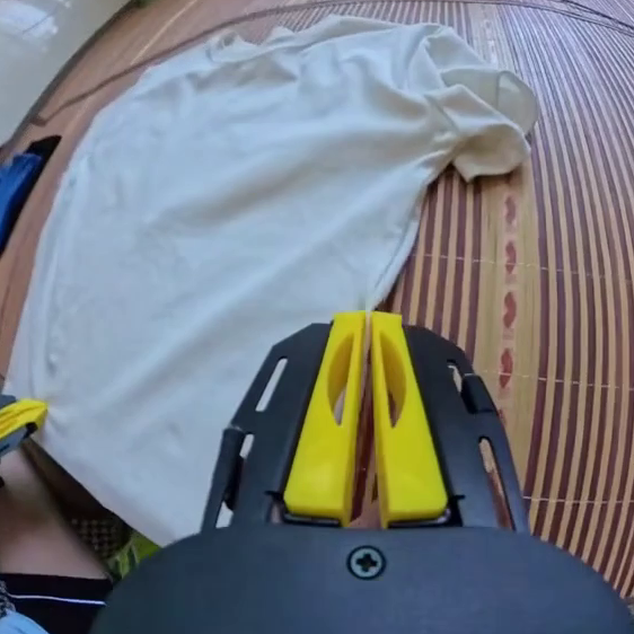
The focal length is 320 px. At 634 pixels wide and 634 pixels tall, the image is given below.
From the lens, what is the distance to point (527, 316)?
183mm

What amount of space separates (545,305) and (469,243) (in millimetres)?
72

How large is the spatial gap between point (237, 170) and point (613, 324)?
0.350 m

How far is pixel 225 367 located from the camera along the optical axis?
0.242 metres

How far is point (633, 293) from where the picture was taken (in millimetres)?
153

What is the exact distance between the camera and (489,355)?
7.35 inches

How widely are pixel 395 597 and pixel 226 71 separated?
514 millimetres

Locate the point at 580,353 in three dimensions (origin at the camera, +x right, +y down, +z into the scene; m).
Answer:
(0.174, 0.025, 0.162)

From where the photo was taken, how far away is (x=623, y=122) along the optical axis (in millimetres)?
181

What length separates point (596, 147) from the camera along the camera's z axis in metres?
0.187

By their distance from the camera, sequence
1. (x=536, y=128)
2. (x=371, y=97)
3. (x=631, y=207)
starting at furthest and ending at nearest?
(x=371, y=97) > (x=536, y=128) > (x=631, y=207)

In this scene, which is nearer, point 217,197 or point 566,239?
point 566,239

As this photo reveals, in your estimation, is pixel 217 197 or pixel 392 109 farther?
pixel 217 197

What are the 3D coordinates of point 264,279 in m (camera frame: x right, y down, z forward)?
(-0.042, -0.030, 0.249)

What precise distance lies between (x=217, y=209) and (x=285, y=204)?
74 millimetres

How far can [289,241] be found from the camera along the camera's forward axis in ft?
0.820

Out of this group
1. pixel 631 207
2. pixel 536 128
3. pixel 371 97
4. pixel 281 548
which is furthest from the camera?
pixel 371 97

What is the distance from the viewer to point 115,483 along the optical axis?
10.81 inches

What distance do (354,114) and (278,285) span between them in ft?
0.591

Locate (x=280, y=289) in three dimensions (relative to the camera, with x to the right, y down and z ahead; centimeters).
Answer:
(-2.8, -2.1, 24.2)

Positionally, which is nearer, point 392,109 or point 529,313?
point 529,313

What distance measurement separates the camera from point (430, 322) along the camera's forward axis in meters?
0.208

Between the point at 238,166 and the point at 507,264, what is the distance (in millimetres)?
263
